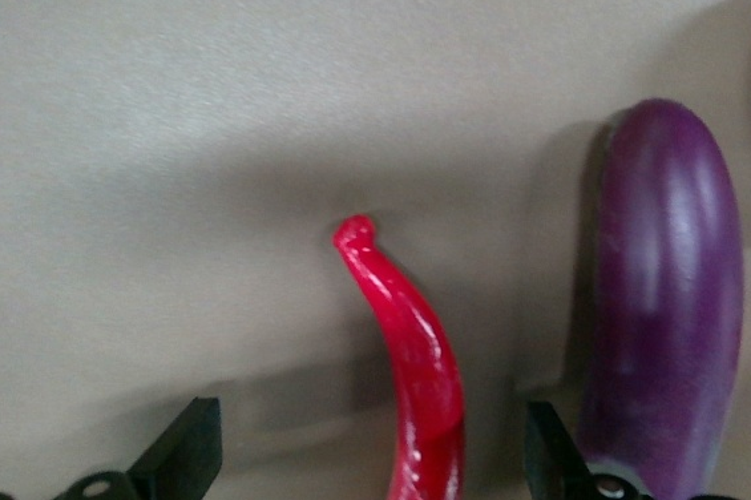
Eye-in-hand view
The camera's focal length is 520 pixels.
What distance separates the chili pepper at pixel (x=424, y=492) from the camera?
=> Somewhere near 14.6 centimeters.
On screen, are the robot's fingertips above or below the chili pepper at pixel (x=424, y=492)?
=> The robot's fingertips appear above the chili pepper at pixel (x=424, y=492) in the camera image.
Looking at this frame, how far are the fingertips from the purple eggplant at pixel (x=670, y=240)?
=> 10.2 centimeters, roughly.
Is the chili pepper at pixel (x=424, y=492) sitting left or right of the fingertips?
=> I'm going with right.
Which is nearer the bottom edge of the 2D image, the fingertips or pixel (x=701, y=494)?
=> Pixel (x=701, y=494) is closer to the bottom edge than the fingertips.
